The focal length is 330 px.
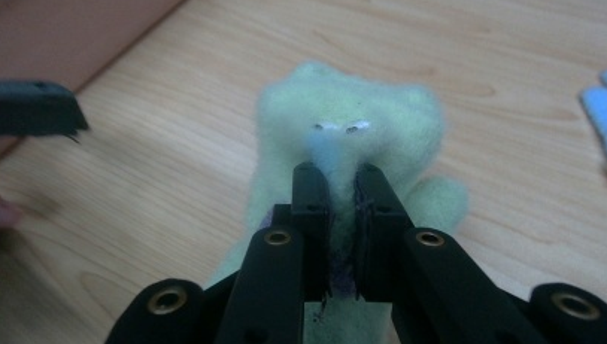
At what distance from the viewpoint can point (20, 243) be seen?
0.177 m

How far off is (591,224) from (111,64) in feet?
1.078

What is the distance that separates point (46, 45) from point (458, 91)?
10.51 inches

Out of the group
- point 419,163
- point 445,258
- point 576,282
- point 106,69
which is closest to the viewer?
point 445,258

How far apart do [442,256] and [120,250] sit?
0.169 metres

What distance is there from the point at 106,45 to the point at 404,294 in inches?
10.42

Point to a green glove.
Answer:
(352, 122)

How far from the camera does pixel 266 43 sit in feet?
0.827

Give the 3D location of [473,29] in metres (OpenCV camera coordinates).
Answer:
(0.133, -0.112, 0.253)

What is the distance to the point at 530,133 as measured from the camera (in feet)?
0.660

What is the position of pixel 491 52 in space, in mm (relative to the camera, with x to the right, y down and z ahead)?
(139, -88, 239)

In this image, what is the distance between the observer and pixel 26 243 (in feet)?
0.579

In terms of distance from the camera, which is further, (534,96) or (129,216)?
(534,96)

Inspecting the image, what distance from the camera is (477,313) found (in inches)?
1.90

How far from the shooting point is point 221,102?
22.4 cm

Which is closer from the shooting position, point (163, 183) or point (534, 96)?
point (163, 183)

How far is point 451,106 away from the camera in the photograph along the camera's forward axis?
21.4 cm

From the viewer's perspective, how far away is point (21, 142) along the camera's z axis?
0.696 ft
